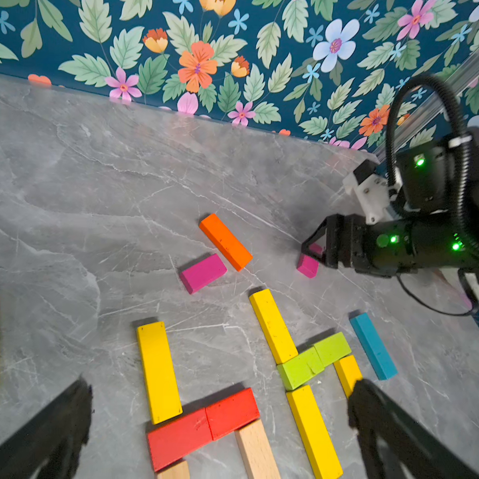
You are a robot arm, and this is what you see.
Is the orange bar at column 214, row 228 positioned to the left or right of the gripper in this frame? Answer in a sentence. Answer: With the gripper as reference, the orange bar at column 214, row 228 sits to the left.
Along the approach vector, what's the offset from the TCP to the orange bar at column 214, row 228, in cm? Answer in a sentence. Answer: The along-axis distance from the fingertips to the orange bar at column 214, row 228 works out to 31 centimeters.
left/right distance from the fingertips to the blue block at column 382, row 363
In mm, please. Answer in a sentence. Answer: The off-center distance of the blue block at column 382, row 363 from the gripper centerline is 232 millimeters right.
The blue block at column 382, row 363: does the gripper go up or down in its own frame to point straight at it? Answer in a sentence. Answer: In the tool frame, the vertical direction toward the blue block at column 382, row 363 is down.
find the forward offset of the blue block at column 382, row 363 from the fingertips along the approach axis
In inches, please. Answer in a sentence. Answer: The forward distance from the fingertips along the gripper's pointing direction to the blue block at column 382, row 363 is 9 inches.
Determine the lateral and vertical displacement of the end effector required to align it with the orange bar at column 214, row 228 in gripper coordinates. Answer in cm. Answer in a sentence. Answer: The alignment correction needed for the orange bar at column 214, row 228 in the gripper frame is 2 centimeters left and 8 centimeters down.
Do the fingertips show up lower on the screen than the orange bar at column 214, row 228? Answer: Yes.
